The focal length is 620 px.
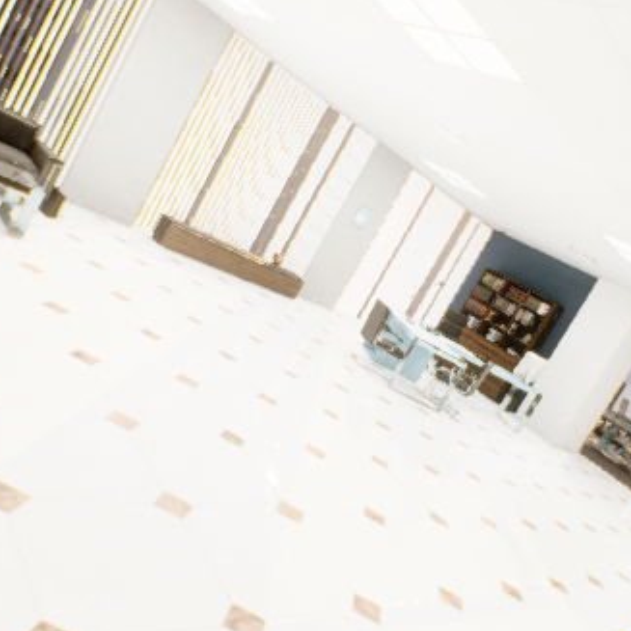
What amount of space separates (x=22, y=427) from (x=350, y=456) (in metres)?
2.48

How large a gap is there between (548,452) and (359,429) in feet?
17.2

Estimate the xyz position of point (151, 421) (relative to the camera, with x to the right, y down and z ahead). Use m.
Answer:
(-0.92, 0.63, 3.77)

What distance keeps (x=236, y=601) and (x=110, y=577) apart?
515mm

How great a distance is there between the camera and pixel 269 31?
741cm

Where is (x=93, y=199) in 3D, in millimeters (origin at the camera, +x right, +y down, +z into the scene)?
(-2796, -1489, 8601)

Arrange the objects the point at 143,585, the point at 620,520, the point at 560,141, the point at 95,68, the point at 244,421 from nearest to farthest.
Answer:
the point at 143,585
the point at 244,421
the point at 560,141
the point at 620,520
the point at 95,68

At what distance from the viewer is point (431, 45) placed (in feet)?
14.9

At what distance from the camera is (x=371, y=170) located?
420 inches

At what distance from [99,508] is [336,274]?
8.75 metres

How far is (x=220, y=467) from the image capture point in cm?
364

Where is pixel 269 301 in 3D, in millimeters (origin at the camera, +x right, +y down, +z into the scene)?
(-596, -180, 9143)

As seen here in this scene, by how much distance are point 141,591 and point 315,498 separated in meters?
1.58

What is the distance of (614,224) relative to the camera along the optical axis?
633 cm

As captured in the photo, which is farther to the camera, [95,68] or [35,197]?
[95,68]

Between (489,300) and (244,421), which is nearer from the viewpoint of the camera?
(244,421)

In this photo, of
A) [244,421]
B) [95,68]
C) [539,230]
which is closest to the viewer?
[244,421]

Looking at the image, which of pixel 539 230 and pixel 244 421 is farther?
pixel 539 230

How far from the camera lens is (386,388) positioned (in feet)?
25.5

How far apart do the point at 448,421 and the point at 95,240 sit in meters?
4.70

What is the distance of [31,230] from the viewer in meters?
6.32

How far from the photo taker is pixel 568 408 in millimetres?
10268

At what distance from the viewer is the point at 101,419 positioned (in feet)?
11.5
